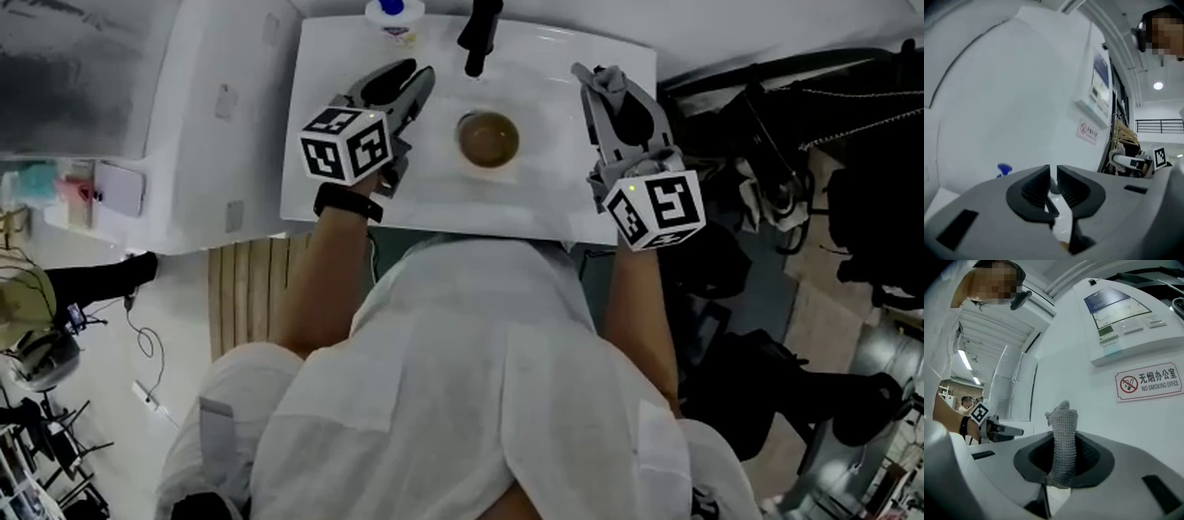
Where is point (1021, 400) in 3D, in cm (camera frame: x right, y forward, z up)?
(-30.0, 68.4, -8.9)

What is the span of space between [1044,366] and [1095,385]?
0.548 metres

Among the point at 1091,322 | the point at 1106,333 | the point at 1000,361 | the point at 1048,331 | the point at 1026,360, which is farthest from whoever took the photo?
the point at 1048,331

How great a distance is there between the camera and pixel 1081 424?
12.29 inches

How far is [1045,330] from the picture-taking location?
1156 mm

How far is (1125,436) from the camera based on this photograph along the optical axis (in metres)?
0.166

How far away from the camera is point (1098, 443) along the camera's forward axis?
59 mm

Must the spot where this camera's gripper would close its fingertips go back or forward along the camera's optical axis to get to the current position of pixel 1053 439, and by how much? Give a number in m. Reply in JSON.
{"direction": "back", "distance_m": 0.019}

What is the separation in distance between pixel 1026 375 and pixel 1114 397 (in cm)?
74.8

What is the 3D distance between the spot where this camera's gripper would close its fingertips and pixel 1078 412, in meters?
0.263

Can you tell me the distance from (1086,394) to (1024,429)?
55.9 cm

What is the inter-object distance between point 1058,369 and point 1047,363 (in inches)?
8.49

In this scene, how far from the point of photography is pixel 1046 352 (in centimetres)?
80.9

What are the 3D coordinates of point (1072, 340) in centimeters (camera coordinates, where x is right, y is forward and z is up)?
(13.0, 51.1, 38.4)

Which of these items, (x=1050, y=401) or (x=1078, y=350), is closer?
(x=1078, y=350)

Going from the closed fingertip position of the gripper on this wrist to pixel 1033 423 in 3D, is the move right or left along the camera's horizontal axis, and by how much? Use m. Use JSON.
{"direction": "left", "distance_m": 0.191}

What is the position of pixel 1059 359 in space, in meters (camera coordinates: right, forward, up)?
(0.037, 0.573, 0.236)

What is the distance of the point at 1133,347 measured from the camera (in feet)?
0.533

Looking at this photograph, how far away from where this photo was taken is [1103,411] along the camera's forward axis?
0.251m

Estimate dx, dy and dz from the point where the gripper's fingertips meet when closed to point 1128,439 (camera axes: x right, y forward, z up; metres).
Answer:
(0.225, 0.045, -0.116)

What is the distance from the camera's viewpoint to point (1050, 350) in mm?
738

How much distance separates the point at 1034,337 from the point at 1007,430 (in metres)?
1.695

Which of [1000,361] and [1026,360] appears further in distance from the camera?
[1026,360]

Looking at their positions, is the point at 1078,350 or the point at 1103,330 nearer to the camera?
the point at 1103,330

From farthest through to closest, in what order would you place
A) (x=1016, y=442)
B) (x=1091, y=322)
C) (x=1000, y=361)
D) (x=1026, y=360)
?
(x=1026, y=360)
(x=1000, y=361)
(x=1091, y=322)
(x=1016, y=442)

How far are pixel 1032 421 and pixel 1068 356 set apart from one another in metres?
0.626

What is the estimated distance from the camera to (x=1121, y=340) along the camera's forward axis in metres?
0.196
